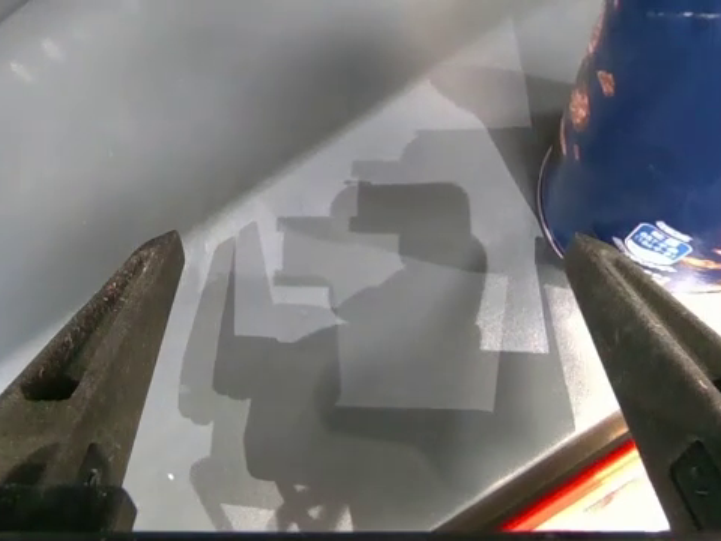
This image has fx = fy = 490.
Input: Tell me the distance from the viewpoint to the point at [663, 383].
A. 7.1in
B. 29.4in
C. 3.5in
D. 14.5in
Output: C
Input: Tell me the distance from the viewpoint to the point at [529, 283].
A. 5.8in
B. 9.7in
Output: A
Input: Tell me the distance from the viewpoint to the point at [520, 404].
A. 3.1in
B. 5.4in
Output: B
